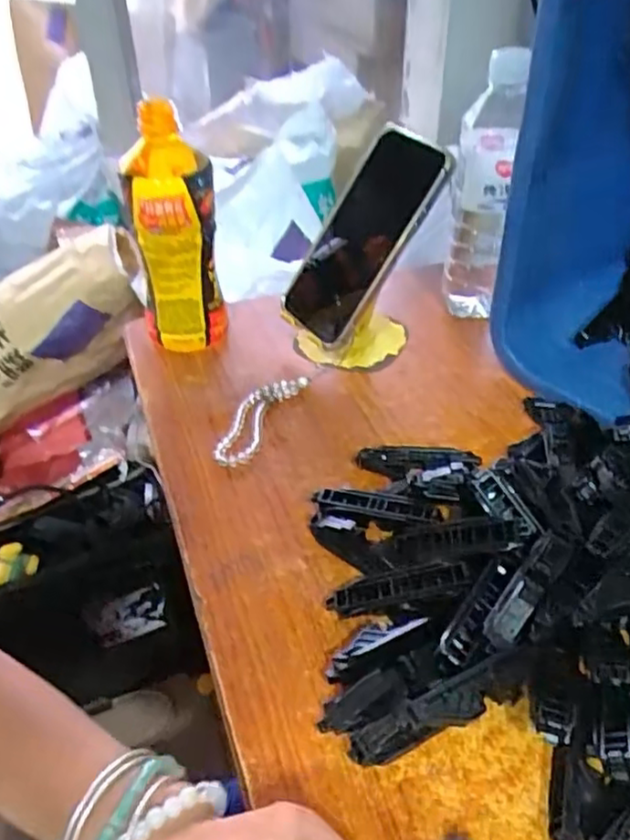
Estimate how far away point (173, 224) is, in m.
0.508
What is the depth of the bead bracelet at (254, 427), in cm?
50.4
